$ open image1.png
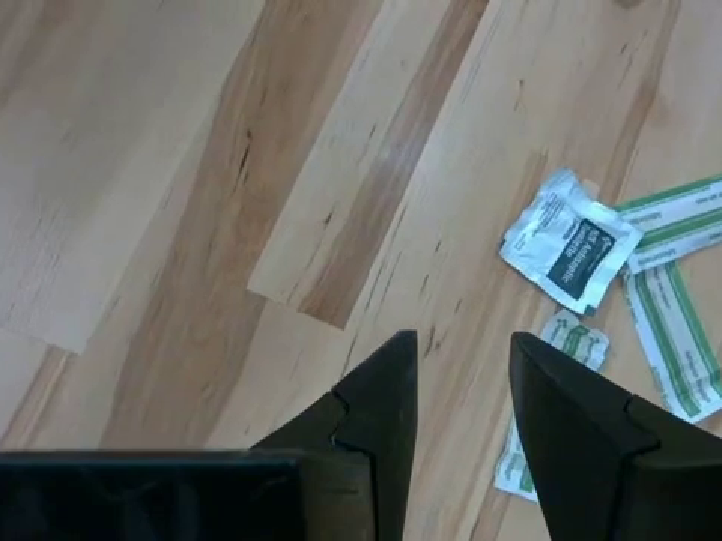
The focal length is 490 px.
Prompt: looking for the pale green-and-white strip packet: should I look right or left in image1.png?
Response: right

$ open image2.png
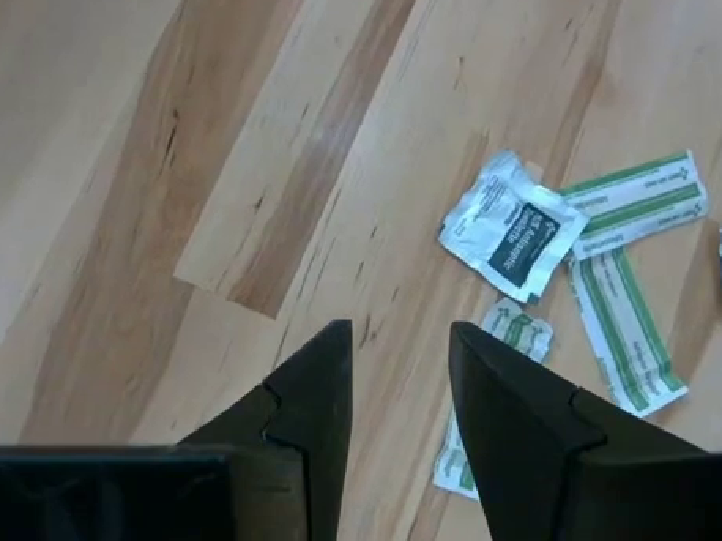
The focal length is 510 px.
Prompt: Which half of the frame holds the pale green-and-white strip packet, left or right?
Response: right

